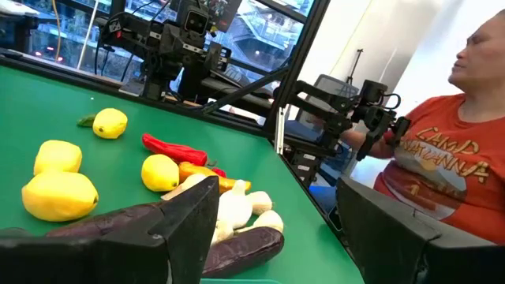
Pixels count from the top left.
Would the NumPy slice img[:, img.shape[1] // 2:] include the yellow lemon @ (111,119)? no
Turning the photo 90 degrees so its left edge becomes the bottom, would the red pepper @ (181,153) be below or above the gripper? below
